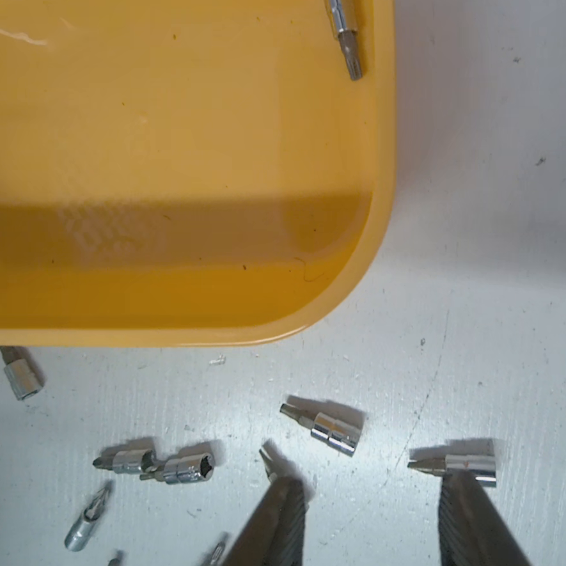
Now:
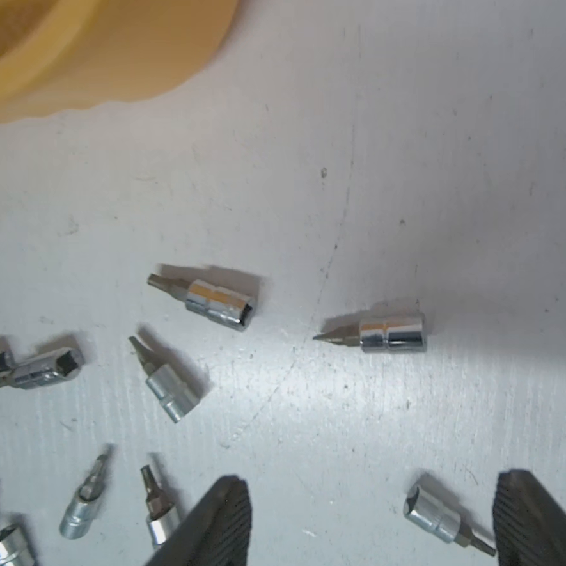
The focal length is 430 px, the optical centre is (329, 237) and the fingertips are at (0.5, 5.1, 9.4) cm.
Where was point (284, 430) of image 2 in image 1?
[373, 535]
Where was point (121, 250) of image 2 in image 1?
[258, 380]
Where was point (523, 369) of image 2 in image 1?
out of view
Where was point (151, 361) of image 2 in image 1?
[271, 469]
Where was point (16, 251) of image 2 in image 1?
[172, 373]
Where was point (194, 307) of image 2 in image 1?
[317, 434]
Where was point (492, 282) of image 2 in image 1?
[547, 435]
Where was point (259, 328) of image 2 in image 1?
[363, 453]
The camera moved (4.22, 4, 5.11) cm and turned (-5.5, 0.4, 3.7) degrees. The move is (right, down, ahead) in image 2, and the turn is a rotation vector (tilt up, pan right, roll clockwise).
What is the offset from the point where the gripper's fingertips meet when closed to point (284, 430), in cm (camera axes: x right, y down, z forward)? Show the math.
Same point in image 1: (373, 535)
Lens distortion: small
Corrected for the turn = (373, 535) rotated by (5.5, -0.4, -3.7) degrees = (384, 474)
Shift in x = 384 − 284 = 100 px
Pixels from centre = 384 − 329 = 55 px
Depth = (focal length × move right − pixels from centre × move ahead) ÷ shift = (430 × 4.22 − 55 × 5.11) ÷ 100 = (1814.6 − 281.05) ÷ 100 = 1533.55 ÷ 100 = 15.3 cm
Right of the camera ≈ -1.6 cm
Down from the camera ≈ 6.4 cm
From the fingertips = (right, down, depth) − fingertips = (-1.6, 6.4, 15.3) − (0.5, 5.1, 9.4) = (-2.1, 1.3, 5.9) cm
Would the fingertips close on that exact spot? no
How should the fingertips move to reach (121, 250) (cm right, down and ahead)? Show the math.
Same point in image 1: (258, 380)
Lens distortion: small
Corrected for the turn = (258, 380) rotated by (5.5, -0.4, -3.7) degrees = (265, 340)
Shift in x = 265 − 121 = 144 px
Pixels from centre = 265 − 329 = -64 px
Depth = (focal length × move right − pixels from centre × move ahead) ÷ shift = (430 × 4.22 − (-64) × 5.11) ÷ 144 = (1814.6 − (-327.04)) ÷ 144 = 2141.64 ÷ 144 = 14.9 cm
Right of the camera = (x − centre x) × depth ÷ focal length = (121 − 329) × 14.9 ÷ 430 = -7.2 cm
Down from the camera = (y − centre y) × depth ÷ focal length = (250 − 237) × 14.9 ÷ 430 = 0.5 cm
From the fingertips = (right, down, depth) − fingertips = (-7.2, 0.5, 14.9) − (0.5, 5.1, 9.4) = (-7.7, -4.6, 5.5) cm
Would the fingertips close on that exact spot? no
